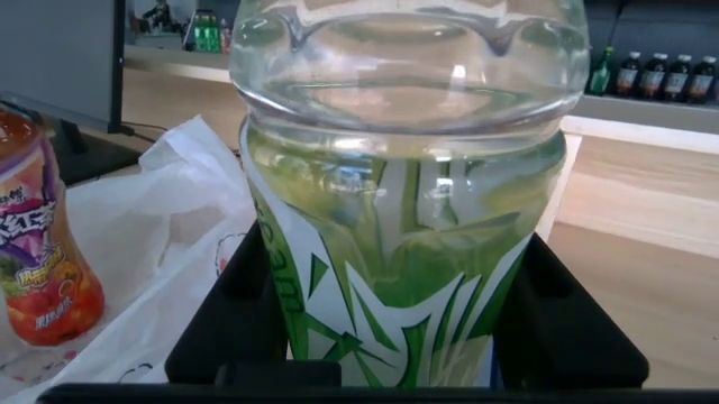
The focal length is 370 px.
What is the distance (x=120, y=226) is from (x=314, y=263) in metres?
0.402

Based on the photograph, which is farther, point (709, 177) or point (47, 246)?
point (709, 177)

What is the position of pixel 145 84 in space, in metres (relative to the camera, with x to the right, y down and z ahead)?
(-0.426, -0.242, 0.738)

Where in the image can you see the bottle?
[410, 225]

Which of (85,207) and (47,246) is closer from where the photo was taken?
(47,246)

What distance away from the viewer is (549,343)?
0.220 ft

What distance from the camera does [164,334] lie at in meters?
0.267

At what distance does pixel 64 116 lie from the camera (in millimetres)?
537

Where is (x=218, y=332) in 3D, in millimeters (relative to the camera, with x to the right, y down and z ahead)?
(-27, 25, 71)

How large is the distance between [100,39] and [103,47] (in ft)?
0.034

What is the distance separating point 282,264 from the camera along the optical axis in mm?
80

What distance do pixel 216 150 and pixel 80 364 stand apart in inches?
8.72

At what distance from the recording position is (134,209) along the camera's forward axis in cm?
40.5

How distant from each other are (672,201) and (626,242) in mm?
71

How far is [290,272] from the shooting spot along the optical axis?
0.079 metres

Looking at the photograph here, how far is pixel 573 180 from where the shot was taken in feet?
1.574

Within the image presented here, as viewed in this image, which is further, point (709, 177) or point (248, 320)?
point (709, 177)

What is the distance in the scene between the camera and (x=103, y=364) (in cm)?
23.5
